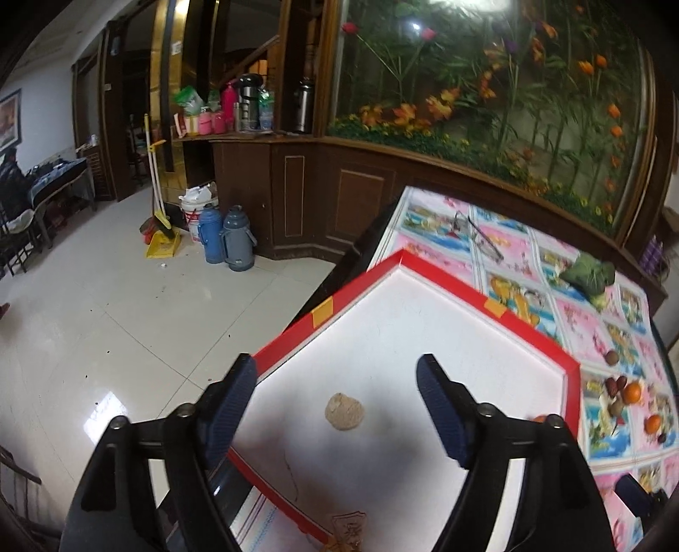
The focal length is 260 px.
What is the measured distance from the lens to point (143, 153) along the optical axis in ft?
7.223

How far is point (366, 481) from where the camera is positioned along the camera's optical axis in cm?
12.7

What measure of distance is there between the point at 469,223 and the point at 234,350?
100.5 cm

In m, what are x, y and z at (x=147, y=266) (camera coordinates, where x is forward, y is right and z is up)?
(1.389, -1.242, 0.137)

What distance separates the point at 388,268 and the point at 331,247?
49.05 inches

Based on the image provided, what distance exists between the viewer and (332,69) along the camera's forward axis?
909mm

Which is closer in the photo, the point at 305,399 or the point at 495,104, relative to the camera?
the point at 305,399

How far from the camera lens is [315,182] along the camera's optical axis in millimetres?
1279

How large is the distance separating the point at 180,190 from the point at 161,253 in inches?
18.57

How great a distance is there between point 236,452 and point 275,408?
4.2 centimetres

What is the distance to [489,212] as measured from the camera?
1.504 ft

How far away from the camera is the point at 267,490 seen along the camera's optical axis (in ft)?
0.338

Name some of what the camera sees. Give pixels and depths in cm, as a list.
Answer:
- flower display (488, 106): 80.1 cm
- tray (527, 330): 21.6 cm
- tiled floor (127, 318): 106.9 cm

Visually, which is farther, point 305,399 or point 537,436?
point 305,399

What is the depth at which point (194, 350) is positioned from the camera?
1.013 meters

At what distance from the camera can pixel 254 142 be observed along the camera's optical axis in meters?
1.077

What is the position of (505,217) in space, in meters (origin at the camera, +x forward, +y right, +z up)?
(0.451, 0.352, 0.145)
